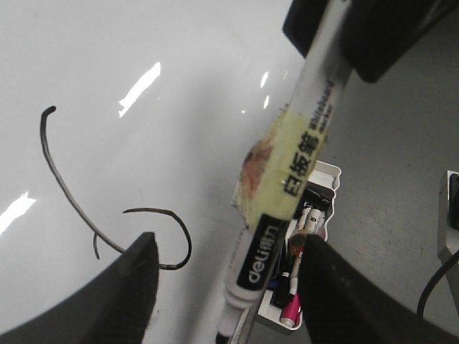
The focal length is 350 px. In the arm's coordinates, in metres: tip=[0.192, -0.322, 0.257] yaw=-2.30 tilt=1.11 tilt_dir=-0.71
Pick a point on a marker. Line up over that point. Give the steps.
Marker: at (287, 180)
Going straight down, the gripper lands at: (228, 264)
Error right in the image ≈ 0.018 m
Error up in the image ≈ 0.013 m
Image right, in the arm's axes = (cos(yaw), sin(yaw)) = (cos(-2.30), sin(-2.30)) = (-0.666, -0.746)
Image up, in the arm's axes = (-sin(yaw), cos(yaw)) = (0.746, -0.666)
Move = error right · image right + error up · image up = 0.018 · (-0.666, -0.746) + 0.013 · (0.746, -0.666) = (-0.002, -0.022) m
New position = tip + move = (0.192, -0.322) + (-0.002, -0.022) = (0.190, -0.344) m
Distance to move = √((-0.002)² + (-0.022)²) = 0.022 m
Lined up already (within 0.02 m)? 0.022 ≥ 0.02, so no
